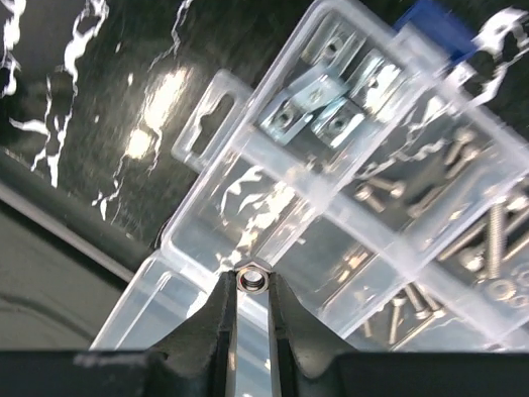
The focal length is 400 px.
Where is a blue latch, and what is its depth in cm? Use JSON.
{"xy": [443, 29], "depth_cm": 13.1}
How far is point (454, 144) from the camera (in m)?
0.18
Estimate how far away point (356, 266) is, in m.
0.22
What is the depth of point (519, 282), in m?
0.20
